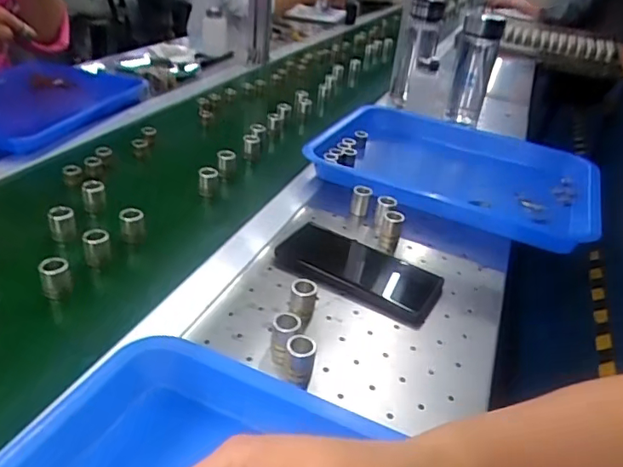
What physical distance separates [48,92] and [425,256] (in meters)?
0.759

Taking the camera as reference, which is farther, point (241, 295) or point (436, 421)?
point (241, 295)

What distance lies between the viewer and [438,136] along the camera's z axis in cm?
88.5

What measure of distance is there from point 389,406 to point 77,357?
0.307 m

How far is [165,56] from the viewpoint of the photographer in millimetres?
1205

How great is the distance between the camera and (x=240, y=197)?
2.385ft

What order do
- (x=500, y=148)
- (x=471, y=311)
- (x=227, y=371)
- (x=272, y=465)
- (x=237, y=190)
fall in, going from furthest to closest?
1. (x=500, y=148)
2. (x=237, y=190)
3. (x=471, y=311)
4. (x=227, y=371)
5. (x=272, y=465)

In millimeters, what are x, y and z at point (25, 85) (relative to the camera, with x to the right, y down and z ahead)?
(-509, -263, 930)

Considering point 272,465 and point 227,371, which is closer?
point 272,465

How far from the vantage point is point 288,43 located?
1.842m

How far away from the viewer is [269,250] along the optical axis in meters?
0.540

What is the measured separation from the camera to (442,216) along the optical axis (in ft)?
2.102

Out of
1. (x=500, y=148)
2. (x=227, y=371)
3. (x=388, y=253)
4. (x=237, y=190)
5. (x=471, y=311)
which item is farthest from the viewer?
(x=500, y=148)

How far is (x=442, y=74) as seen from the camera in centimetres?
98.1

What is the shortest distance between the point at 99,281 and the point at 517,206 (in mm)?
520

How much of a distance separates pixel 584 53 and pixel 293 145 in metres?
1.311

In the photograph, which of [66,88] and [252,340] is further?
[66,88]

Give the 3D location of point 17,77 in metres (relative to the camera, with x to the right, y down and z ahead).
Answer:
(-0.517, -0.274, 0.922)

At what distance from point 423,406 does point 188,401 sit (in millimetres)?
176

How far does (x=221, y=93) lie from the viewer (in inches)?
39.56

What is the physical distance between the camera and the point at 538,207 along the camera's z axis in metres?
0.700

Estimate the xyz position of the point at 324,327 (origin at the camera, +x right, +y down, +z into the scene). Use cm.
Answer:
(1.2, 8.3, 46.5)

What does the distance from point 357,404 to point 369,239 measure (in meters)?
0.228
